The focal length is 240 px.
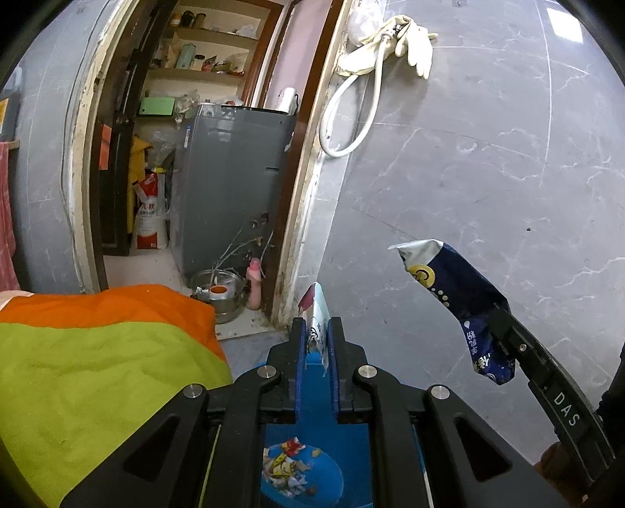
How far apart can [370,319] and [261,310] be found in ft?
1.746

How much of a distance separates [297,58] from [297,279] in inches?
49.96

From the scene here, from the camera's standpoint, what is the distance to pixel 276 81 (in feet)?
4.119

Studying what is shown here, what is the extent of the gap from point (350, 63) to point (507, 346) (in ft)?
2.332

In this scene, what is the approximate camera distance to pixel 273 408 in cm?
6.2

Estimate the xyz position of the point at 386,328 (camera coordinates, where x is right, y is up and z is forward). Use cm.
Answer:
(21.4, -19.1, 67.4)

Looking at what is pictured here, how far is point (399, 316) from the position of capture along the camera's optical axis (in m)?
0.632

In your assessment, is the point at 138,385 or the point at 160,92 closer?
the point at 138,385

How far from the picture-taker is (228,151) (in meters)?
0.881

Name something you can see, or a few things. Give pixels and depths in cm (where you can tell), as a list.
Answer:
- metal pot (219, 289): 92.7 cm
- crumpled dark blue snack bag (461, 297): 15.1 cm
- blue basin (324, 489)
- grey cabinet (231, 188): 96.5 cm
- grey tiled wall (488, 176): 39.8 cm

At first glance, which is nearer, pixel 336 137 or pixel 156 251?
pixel 336 137

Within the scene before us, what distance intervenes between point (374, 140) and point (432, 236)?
0.352 meters

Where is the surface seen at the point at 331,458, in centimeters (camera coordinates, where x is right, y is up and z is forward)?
(3.8, -43.1, 40.0)

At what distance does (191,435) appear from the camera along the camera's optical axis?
1.77 inches

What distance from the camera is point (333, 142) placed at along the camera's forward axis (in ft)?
2.322

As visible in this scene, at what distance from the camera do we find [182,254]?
38.25 inches

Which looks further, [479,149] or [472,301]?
[479,149]

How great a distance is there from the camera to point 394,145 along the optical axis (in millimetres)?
599
